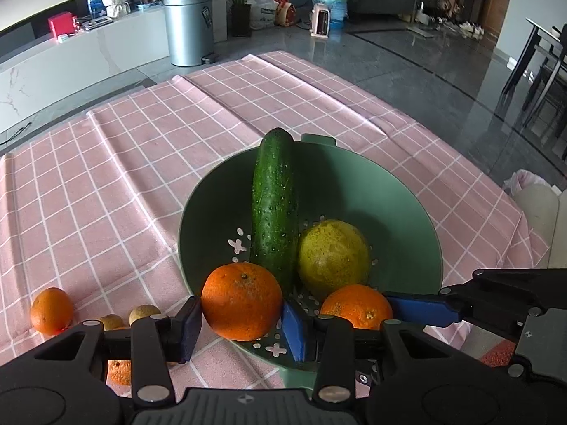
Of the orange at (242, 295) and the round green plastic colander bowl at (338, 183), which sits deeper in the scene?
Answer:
The round green plastic colander bowl
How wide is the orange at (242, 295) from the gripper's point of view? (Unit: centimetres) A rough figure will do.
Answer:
4 cm
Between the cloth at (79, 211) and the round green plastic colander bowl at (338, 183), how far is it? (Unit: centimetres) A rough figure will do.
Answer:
29 cm
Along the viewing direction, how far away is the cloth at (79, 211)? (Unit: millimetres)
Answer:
322 mm
